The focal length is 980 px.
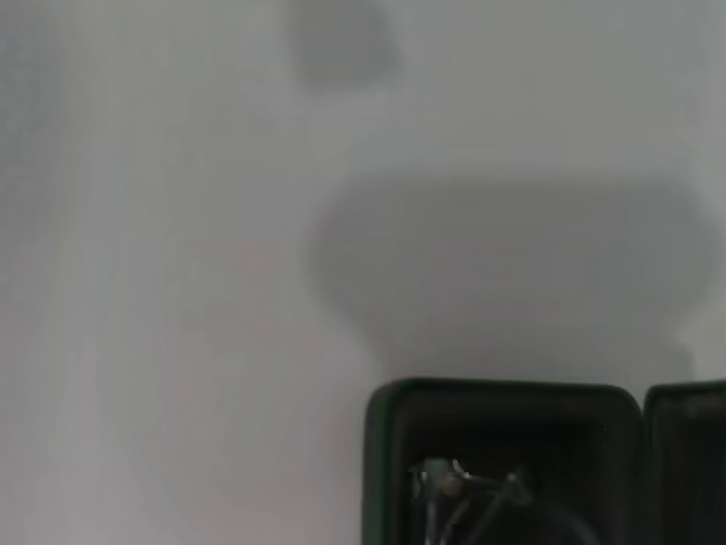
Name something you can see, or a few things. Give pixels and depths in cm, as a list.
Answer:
- case (502,416): 22.6 cm

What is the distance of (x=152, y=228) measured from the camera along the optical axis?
226 mm

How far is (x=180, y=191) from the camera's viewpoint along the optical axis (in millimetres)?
229

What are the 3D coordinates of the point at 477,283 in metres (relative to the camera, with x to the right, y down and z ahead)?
(0.029, 0.003, 0.247)

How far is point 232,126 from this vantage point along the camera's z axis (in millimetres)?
235

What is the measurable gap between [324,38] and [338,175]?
0.113ft

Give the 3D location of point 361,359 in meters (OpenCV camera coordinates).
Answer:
(0.000, 0.021, 0.236)

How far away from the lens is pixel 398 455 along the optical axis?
21.7 centimetres

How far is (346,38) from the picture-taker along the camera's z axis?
246mm

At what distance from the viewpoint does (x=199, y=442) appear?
222 mm

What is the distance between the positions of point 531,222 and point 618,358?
1.66 inches

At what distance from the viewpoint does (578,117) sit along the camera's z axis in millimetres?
262

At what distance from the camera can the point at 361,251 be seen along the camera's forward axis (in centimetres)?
24.0

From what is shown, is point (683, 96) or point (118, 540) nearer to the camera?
point (118, 540)

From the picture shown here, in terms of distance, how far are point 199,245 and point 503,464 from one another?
0.285 feet

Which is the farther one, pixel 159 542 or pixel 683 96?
pixel 683 96

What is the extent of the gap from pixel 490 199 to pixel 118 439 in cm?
10.9
